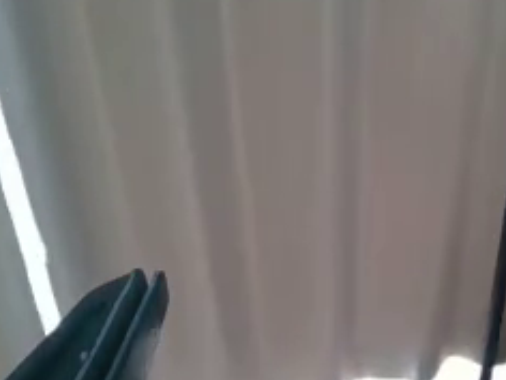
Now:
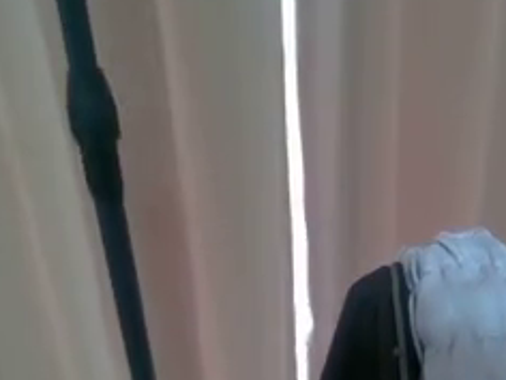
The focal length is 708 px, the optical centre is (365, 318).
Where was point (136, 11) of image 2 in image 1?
out of view
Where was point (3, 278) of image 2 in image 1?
out of view
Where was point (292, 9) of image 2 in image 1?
out of view
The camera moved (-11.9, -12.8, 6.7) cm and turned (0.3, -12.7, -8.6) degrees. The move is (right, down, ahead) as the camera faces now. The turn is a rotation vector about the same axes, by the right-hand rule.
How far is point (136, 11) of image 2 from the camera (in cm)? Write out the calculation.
Same point in image 1: out of view, so can't triangulate
Estimated depth ≈ 66.0 cm
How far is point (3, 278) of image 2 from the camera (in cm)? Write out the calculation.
Same point in image 1: out of view, so can't triangulate
Estimated depth ≈ 79.6 cm
